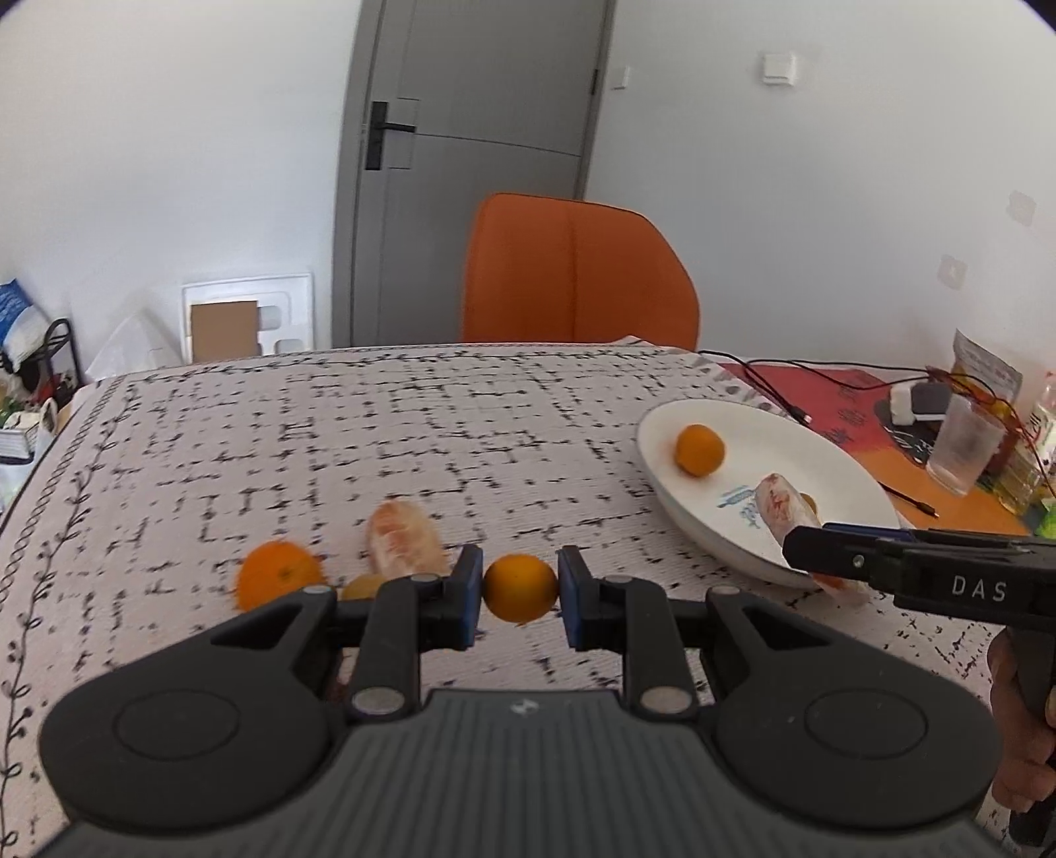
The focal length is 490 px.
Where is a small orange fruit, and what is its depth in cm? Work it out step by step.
Pixel: (519, 582)
Opposite edges: (520, 554), (520, 623)
Size in pixels = 623 − 554 = 69 px
Physical size ≈ 1.9 cm
Depth = focal length × physical size / size in pixels = 490 × 1.9 / 69 = 13.5 cm
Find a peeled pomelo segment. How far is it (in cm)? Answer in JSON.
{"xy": [401, 534], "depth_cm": 23.4}
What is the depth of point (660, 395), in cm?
46.6
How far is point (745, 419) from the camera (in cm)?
38.1
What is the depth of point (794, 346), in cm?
96.6
